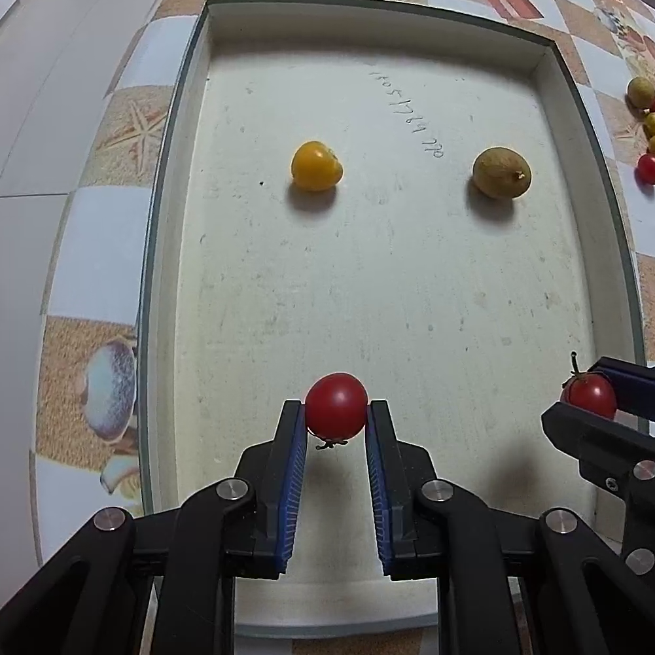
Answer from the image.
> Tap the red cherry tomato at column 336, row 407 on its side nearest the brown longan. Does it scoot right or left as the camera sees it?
left
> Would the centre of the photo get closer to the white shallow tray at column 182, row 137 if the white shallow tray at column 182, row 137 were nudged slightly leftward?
no
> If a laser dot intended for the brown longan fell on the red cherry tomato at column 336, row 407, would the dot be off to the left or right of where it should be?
left
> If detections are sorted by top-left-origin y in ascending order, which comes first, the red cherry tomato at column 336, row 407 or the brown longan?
the brown longan
